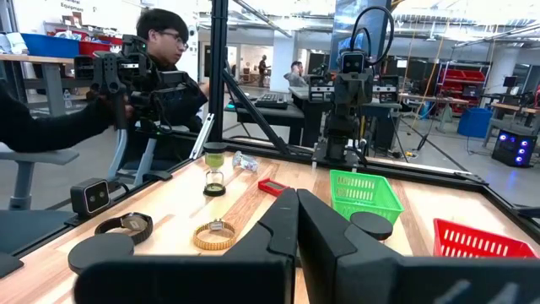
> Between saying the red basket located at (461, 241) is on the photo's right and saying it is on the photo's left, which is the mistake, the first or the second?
The second.
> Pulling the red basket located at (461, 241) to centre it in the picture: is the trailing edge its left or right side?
Right.
